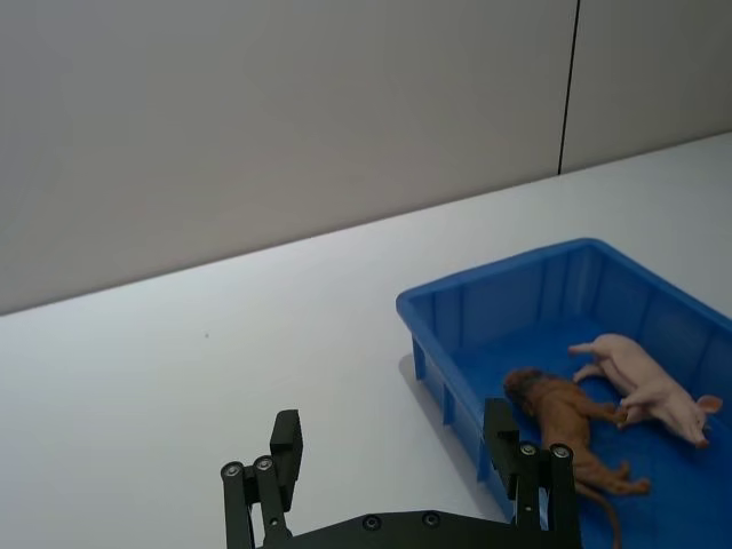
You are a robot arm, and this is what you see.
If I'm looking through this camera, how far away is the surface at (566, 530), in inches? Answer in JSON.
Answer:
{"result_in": 5.0}
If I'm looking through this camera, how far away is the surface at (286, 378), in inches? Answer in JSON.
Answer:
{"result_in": 14.3}
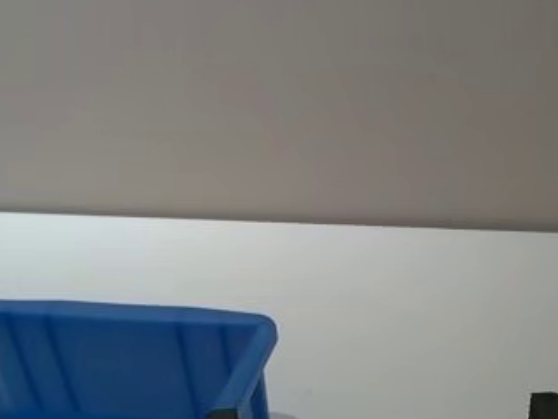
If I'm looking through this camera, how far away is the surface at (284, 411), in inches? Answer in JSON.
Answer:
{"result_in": 15.2}
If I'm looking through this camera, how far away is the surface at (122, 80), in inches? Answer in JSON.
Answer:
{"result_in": 23.4}
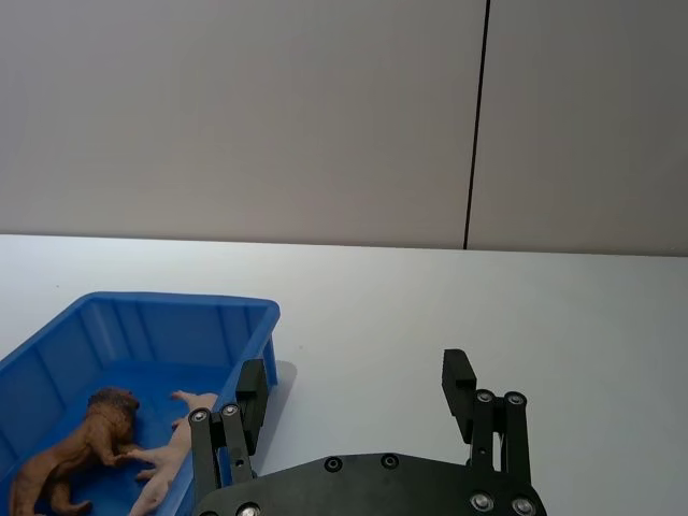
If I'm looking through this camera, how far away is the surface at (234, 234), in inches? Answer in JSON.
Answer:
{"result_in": 24.2}
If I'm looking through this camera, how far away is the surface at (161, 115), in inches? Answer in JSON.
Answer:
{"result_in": 21.4}
